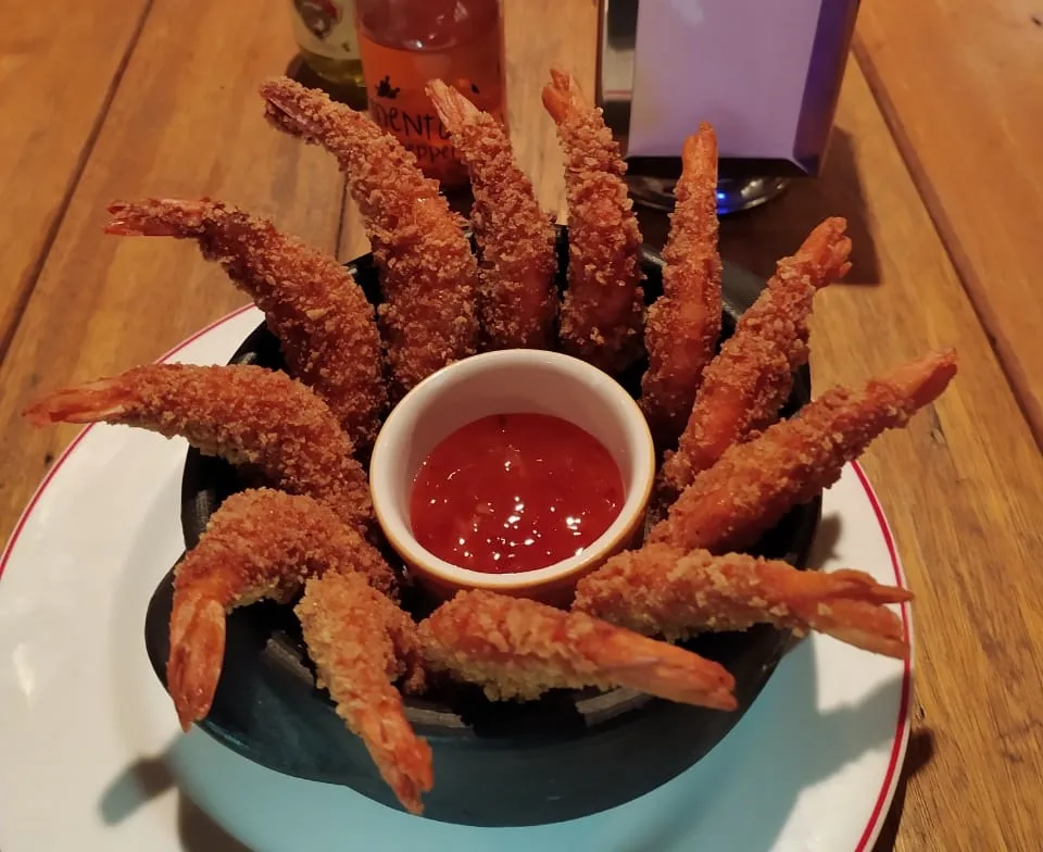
In the real scene, the metal base of holder at 725,192 and the breaded shrimp at 230,426 are separated by 9.2 inches, point to point.
The width of the red dipping sauce is 2.3 inches.
From the image, the width of the bottle label at 415,104 is estimated at 1.9 inches.
Width-wise, the black cast iron dish comes in at 5.5 inches.
